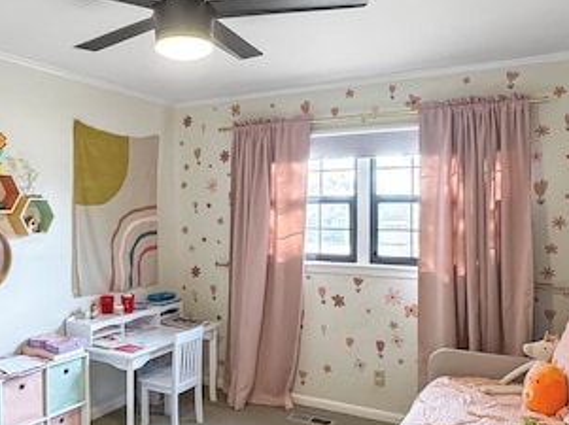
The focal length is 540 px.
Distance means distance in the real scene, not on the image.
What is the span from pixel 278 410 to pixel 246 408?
0.24 meters

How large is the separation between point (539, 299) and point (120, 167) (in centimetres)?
289

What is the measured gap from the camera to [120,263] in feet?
12.7

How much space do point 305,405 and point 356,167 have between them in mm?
1777

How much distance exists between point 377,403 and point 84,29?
116 inches

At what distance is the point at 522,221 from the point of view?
3269mm

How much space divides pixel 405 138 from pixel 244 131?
1155 mm

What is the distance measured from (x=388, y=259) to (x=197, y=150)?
1.71 metres

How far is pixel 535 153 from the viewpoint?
11.1ft

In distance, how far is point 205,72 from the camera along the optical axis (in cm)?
353

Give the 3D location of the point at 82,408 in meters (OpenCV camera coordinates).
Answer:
(-1.24, 1.20, 3.11)

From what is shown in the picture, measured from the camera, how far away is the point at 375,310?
148 inches

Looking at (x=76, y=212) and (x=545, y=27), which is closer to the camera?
(x=545, y=27)

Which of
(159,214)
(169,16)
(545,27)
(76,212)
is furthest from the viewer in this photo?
(159,214)

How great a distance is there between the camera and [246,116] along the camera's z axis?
4.19m

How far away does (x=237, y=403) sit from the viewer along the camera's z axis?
3882mm

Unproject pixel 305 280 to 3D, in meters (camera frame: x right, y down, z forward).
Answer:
(0.14, 0.51, 3.98)

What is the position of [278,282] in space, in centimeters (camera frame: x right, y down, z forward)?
(-6, 52, 390)

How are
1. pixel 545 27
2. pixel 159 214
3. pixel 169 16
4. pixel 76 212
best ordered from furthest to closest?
pixel 159 214, pixel 76 212, pixel 545 27, pixel 169 16

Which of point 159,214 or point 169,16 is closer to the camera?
point 169,16

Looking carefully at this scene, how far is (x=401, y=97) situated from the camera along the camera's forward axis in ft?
12.3

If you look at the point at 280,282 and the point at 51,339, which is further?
the point at 280,282

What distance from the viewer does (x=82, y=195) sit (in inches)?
141
